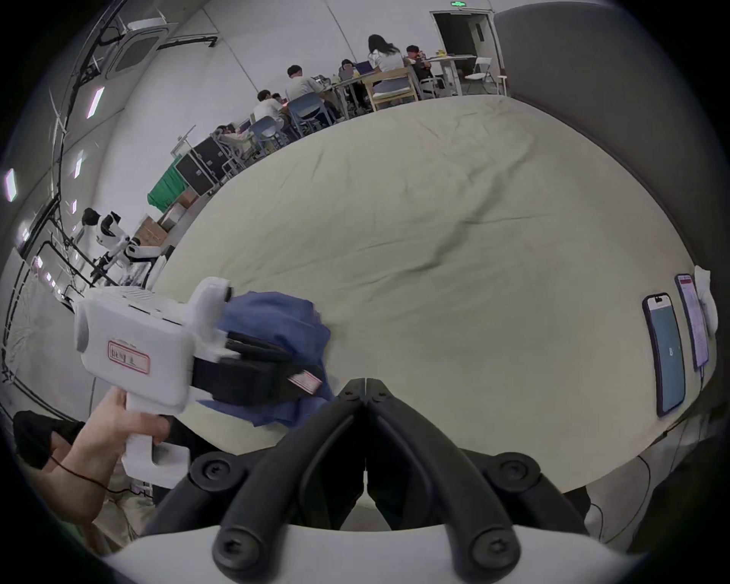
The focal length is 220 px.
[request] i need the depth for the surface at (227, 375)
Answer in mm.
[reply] Approximately 148 millimeters.
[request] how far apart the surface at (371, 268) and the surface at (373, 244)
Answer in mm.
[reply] Straight line: 48 millimeters.
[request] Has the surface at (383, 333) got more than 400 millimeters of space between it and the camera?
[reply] no
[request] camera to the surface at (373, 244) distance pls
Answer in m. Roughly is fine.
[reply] 0.34 meters from the camera.
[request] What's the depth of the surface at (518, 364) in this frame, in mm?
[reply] Roughly 178 millimeters.
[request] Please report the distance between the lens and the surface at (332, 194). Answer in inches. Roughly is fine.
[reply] About 19 inches from the camera.
